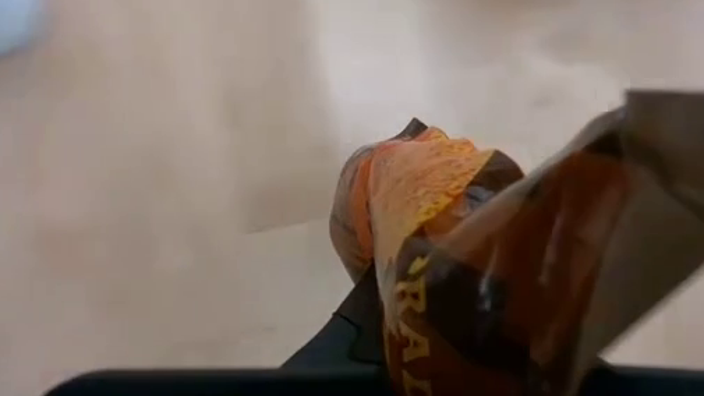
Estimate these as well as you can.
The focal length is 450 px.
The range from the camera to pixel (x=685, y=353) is 8.6 inches.
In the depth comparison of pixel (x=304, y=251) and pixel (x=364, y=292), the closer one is pixel (x=364, y=292).
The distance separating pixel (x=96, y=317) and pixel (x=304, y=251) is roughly 3.9 inches.
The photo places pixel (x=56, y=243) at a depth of 8.2 inches.
